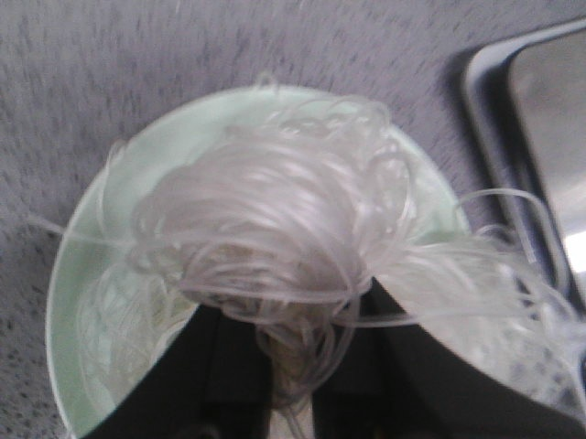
depth at pixel (55,118): 19.1 centimeters
pixel (365,353) z distance from camera: 8.5 centimeters
range to pixel (102,151): 19.4 centimeters
deeper object, pixel (244,55) vs pixel (186,412): pixel (244,55)
